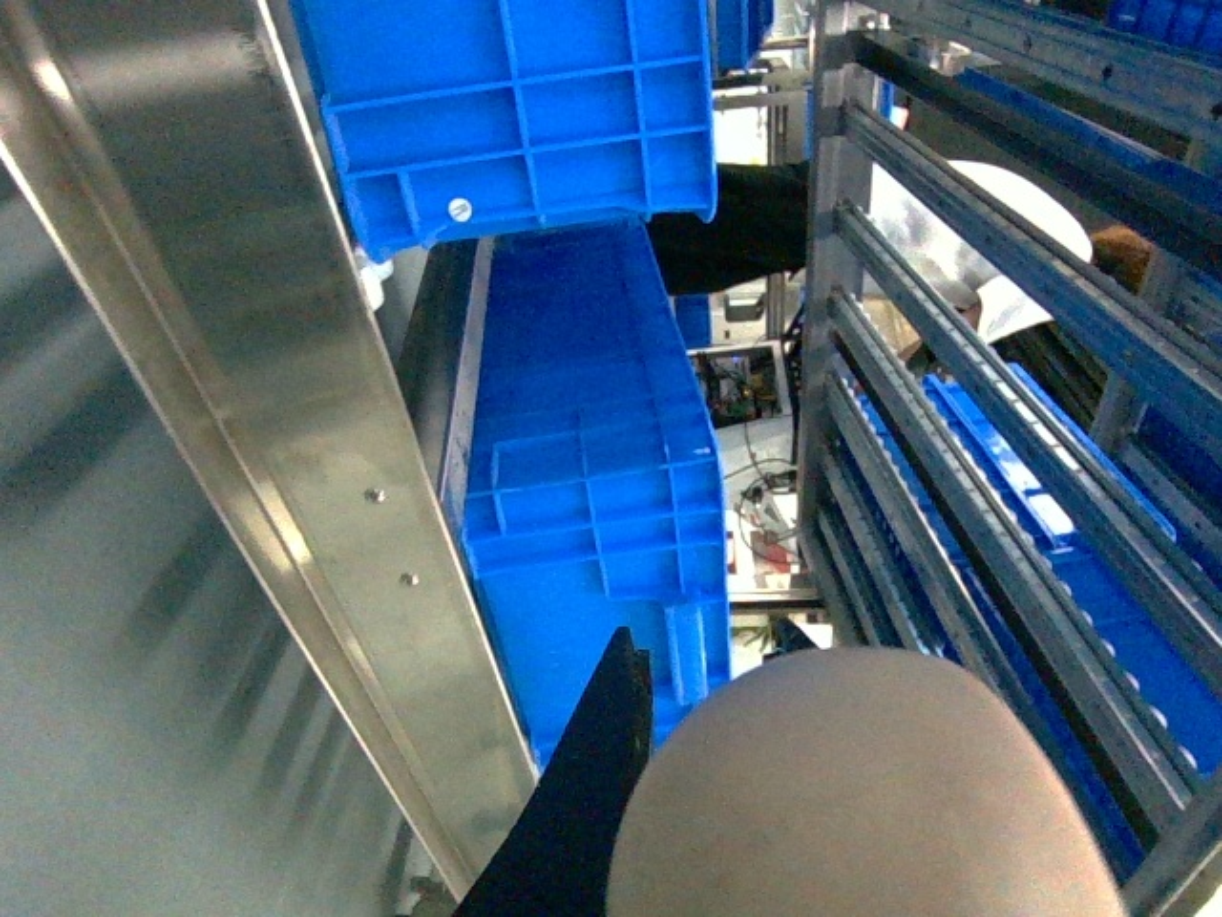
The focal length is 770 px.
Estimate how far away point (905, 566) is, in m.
1.240
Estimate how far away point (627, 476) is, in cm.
45.2
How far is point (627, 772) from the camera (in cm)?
8.6
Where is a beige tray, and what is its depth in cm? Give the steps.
Pixel: (860, 801)
Edges: (640, 782), (1062, 782)
Span in the image = 1062 - 640 = 422 px
True span ≈ 4.0 cm
Distance = focal length * true span / span in the image = 770 * 4.0 / 422 = 7.3 cm
